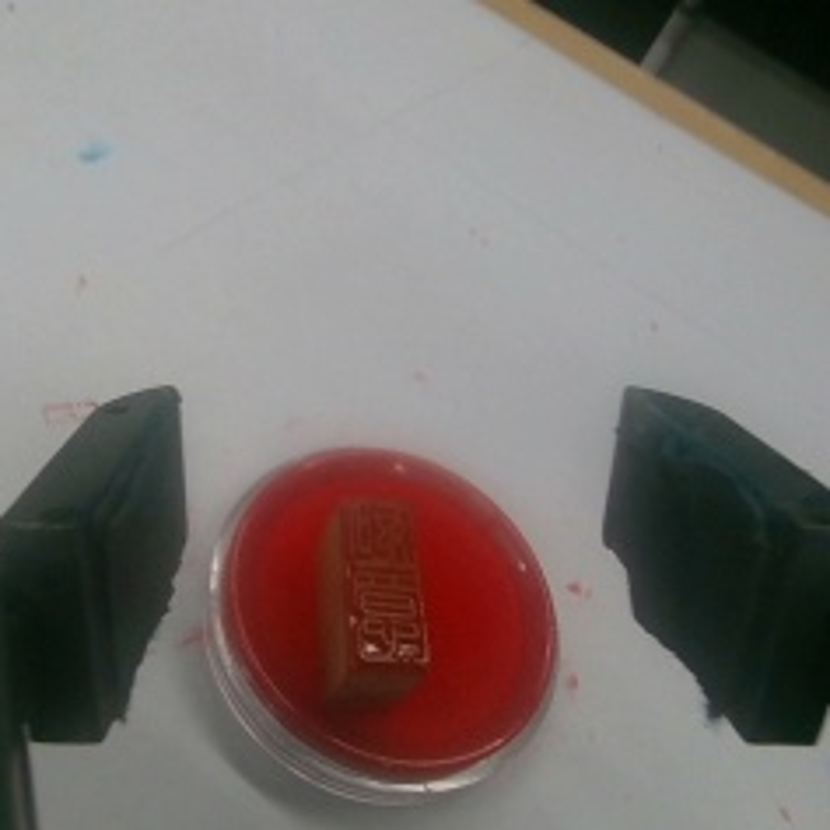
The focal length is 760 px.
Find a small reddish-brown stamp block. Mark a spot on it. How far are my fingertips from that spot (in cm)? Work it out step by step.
Where the fingertips would meet: pixel (398, 464), depth ≈ 11.2 cm
Small reddish-brown stamp block: pixel (372, 614), depth ≈ 13.8 cm
Ahead = object depth - fingertip depth = 13.8 - 11.2 = 2.6 cm
Right of the fingertips ≈ -0.3 cm
Down from the fingertips ≈ 2.9 cm
Straight-line distance = sqrt(ahead^2 + right^2 + down^2) = sqrt(2.6^2 + (-0.3)^2 + 2.9^2) = 3.9 cm
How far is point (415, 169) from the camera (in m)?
0.297
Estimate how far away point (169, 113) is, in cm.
27.4
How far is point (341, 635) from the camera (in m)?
0.138
